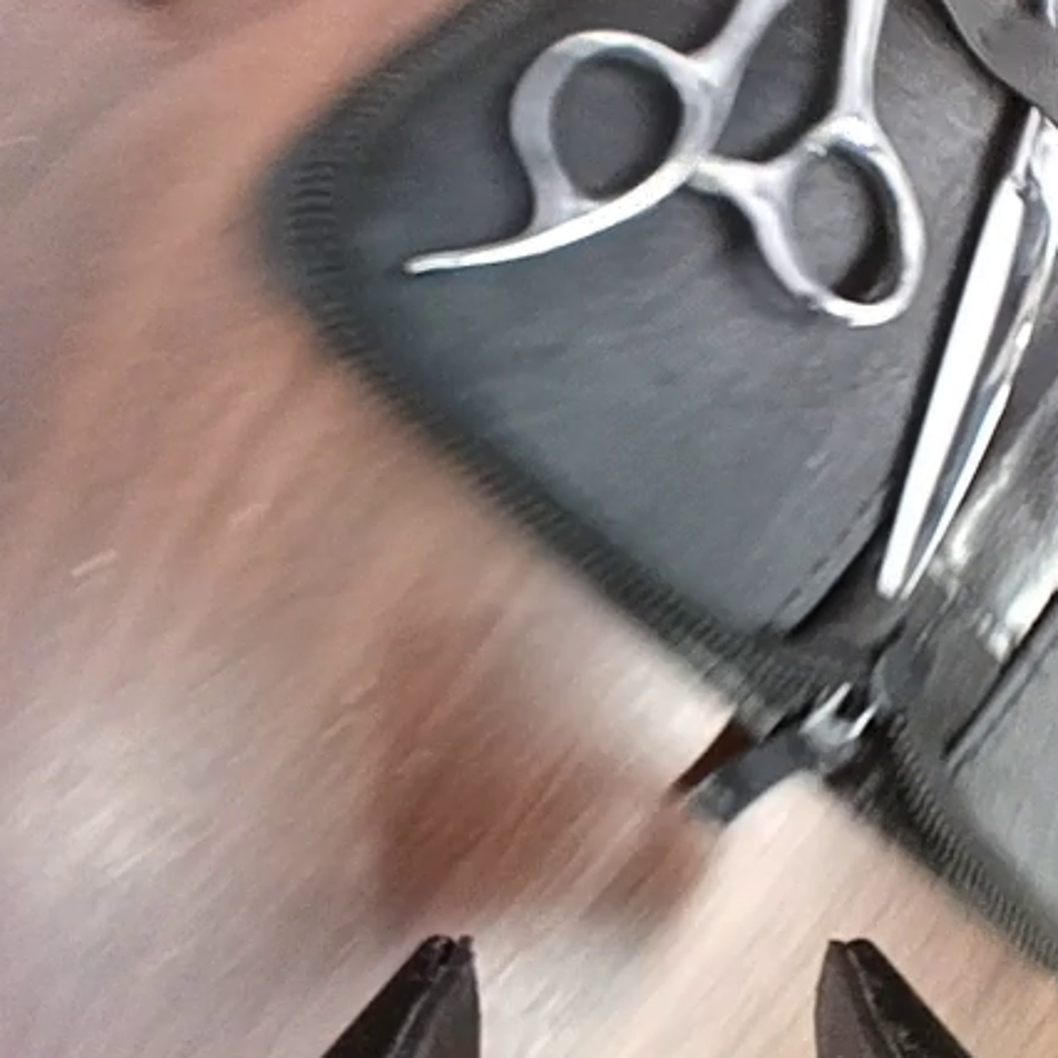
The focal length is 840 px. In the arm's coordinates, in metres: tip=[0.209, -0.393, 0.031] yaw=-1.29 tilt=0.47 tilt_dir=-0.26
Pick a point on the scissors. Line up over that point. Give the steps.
Scissors: pixel (545, 78)
Going straight down, the gripper lands at: (610, 908)
Offset right in the image ≈ -0.012 m
Offset up in the image ≈ 0.113 m
Image right, in the arm's axes = (cos(yaw), sin(yaw)) = (cos(-1.29), sin(-1.29)) = (0.277, -0.961)
Image up, in the arm's axes = (-sin(yaw), cos(yaw)) = (0.961, 0.277)
Move = offset right × image right + offset up × image up = -0.012 × (0.277, -0.961) + 0.113 × (0.961, 0.277) = (0.105, 0.043) m
New position = tip + move = (0.209, -0.393) + (0.105, 0.043) = (0.314, -0.350) m
Length of the move = √(0.105² + 0.043²) = 0.113 m
Lined up already (within 0.02 m)? 0.113 ≥ 0.02, so no
